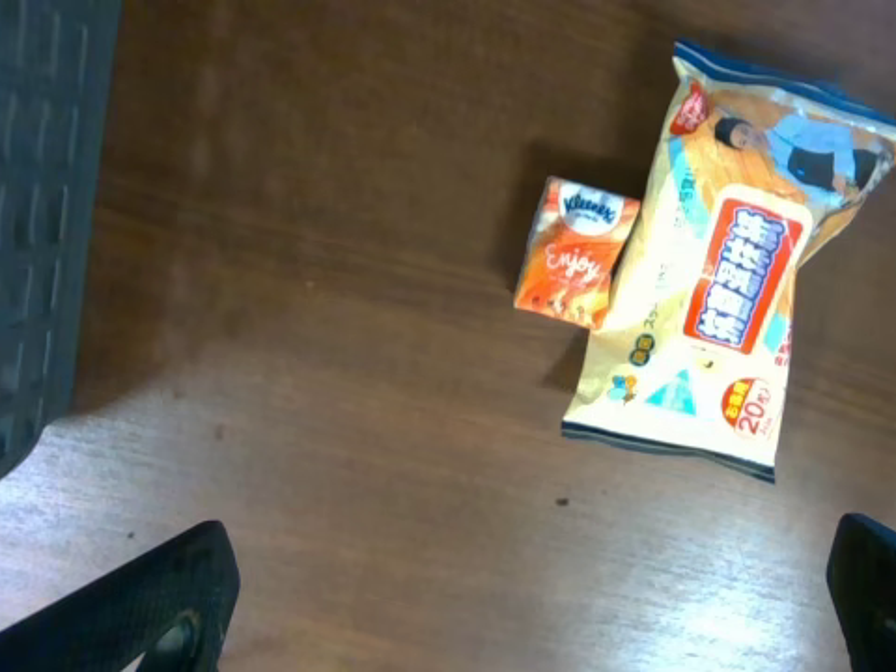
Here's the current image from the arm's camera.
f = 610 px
which direction should the robot hand go, and how much, to face the packet @ <779, 152> straight on
Answer in cm. Roughly is fine.
right: 12; up: 2
How much does the wrist need to advance for the fingertips to be even with the packet @ <779, 152>? Answer in cm. Roughly is fine. Just the number.
25
